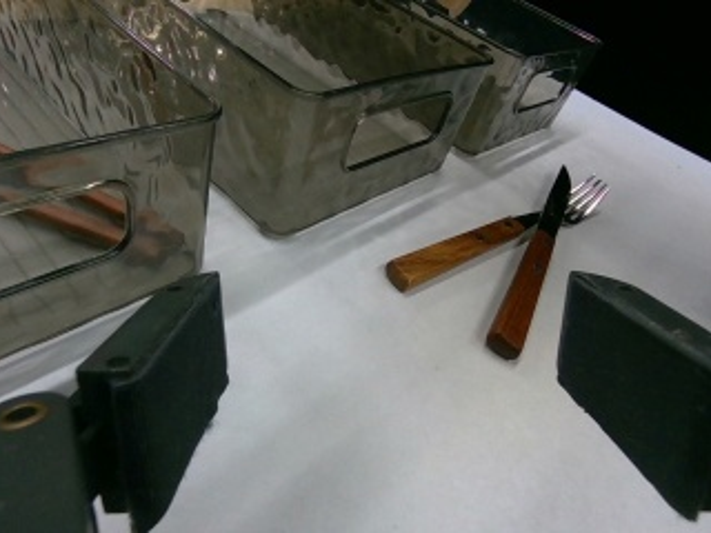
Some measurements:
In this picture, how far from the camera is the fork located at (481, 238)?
26.4 cm
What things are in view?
Knife, fork, clear bins, white surface, gripper fingers
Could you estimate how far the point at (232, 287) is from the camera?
20.6 cm
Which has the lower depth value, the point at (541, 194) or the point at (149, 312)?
the point at (149, 312)
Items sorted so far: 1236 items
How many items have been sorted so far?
1236 items
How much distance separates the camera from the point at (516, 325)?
22.1 cm
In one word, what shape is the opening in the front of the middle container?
Rectangular
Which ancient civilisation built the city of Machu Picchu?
The Inca built Machu Picchu.
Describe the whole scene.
A knife and a fork with wooden handles lie crossed on a white surface. Behind them and to the left is a row of smoky see-through bins, and the one on the left has reddish-brown items inside. Two dark gripper fingers reach in from the sides.
